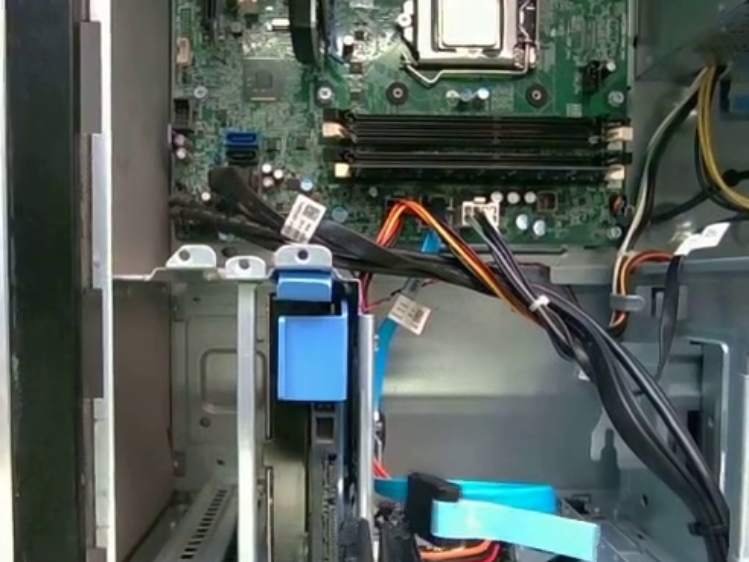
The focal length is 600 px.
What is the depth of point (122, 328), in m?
0.249
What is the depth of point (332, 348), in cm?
18.6
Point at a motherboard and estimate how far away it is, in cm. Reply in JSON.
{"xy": [443, 72], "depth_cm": 32.1}
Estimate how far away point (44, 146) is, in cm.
16.4
